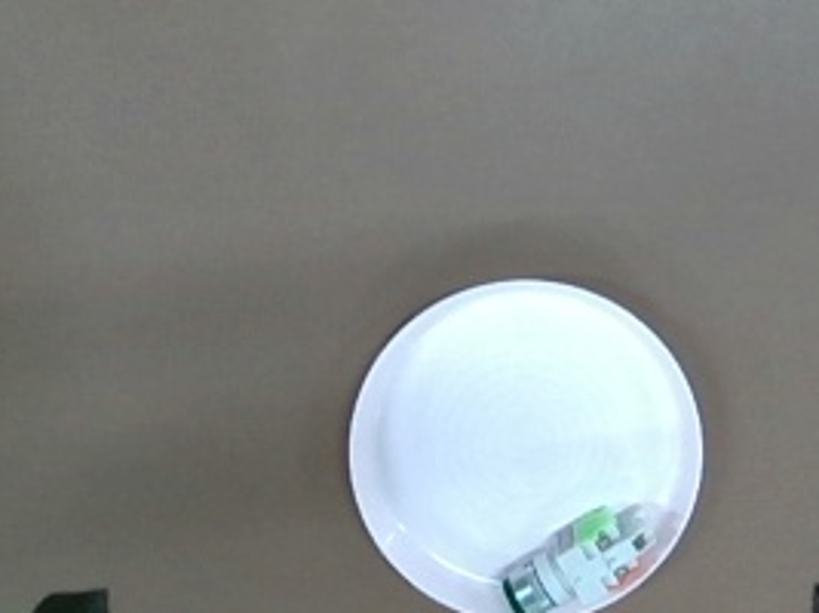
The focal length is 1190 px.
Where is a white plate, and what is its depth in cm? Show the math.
Position in the image: (522, 406)
Edges: (358, 507), (684, 380)
Apparent size = √((684 − 358)² + (507 − 380)²) = 350 px
Actual size ≈ 18.3 cm
Depth = focal length × actual size / apparent size = 1190 × 18.3 / 350 = 62.2 cm
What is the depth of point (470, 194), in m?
0.62
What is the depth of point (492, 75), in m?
0.62
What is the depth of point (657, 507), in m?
0.63
